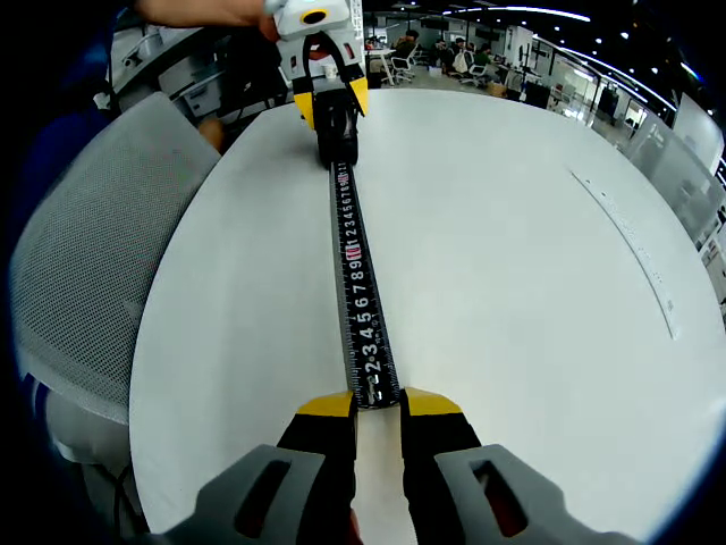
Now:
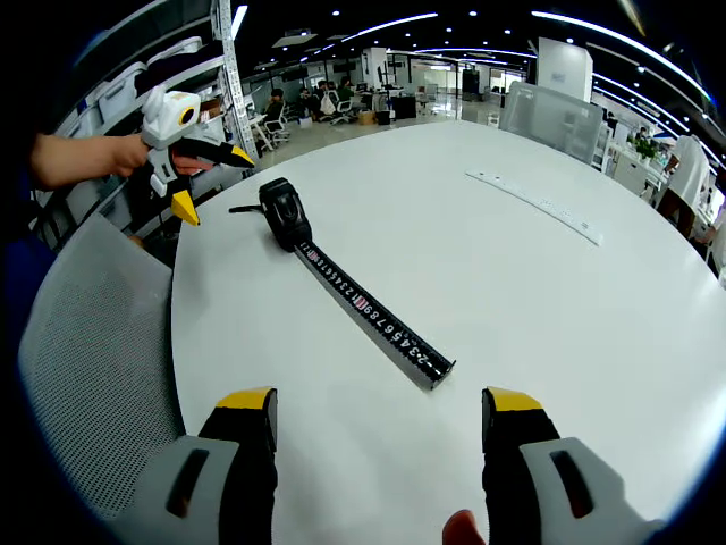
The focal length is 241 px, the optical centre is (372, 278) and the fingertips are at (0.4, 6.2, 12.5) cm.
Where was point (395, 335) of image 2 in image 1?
[362, 315]
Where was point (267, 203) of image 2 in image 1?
[316, 108]
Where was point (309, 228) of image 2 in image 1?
[355, 149]
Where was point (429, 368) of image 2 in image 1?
[372, 384]
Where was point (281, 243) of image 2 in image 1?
[322, 157]
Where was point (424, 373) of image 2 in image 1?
[361, 387]
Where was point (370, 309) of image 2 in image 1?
[358, 265]
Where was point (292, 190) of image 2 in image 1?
[349, 102]
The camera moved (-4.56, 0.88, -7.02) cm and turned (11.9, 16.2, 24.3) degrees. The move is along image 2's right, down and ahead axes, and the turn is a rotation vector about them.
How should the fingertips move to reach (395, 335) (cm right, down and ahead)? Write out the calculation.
Match in image 1: (362, 315)
Lens distortion: small
Corrected for the turn = (362, 315) rotated by (-11.9, -16.2, -24.3) degrees = (320, 387)
Disparity in x = 320 - 395 = -75 px
Pixels from centre = 320 - 372 = -52 px
Depth = (focal length · move right - pixels from centre · move ahead) / disparity = (241 · (-4.56) - (-52) · (-7.02)) / (-75) = (-1098.96 - 365.04) / (-75) = -1464 / (-75) = 19.5 cm
Right of the camera = (x - centre x) · depth / focal length = (395 - 372) · 19.5 / 241 = 1.9 cm
Down from the camera = (y - centre y) · depth / focal length = (335 - 278) · 19.5 / 241 = 4.6 cm
From the fingertips = (right, down, depth) - fingertips = (1.9, 4.6, 19.5) - (0.4, 6.2, 12.5) = (1.5, -1.6, 7.0) cm
Would closing now pinch that exact spot? no
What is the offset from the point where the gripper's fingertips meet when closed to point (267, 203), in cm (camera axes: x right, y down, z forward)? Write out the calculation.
Match in image 1: (316, 108)
Lens distortion: too large to triangulate
Depth by eye ≈ 27.5 cm
Right of the camera ≈ -13.3 cm
Down from the camera ≈ -9.5 cm
From the fingertips = (right, down, depth) - fingertips = (-13.3, -9.5, 27.5) - (0.4, 6.2, 12.5) = (-13.7, -15.7, 15.0) cm
Would closing now pinch that exact spot? no
